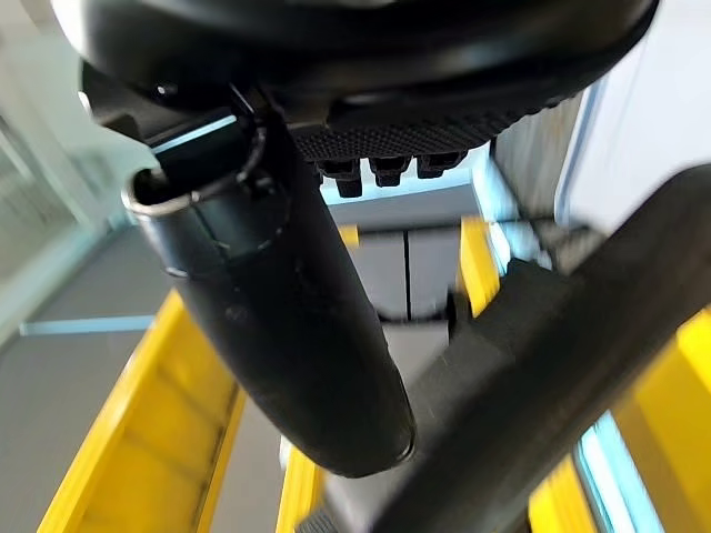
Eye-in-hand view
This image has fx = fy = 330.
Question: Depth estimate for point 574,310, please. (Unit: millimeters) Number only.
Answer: 142

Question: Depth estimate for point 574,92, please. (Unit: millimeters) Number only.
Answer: 57

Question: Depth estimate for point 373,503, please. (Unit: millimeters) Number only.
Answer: 138

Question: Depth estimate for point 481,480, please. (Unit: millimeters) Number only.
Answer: 138

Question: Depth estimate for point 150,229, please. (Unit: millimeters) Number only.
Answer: 55

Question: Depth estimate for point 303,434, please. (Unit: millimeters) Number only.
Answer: 80

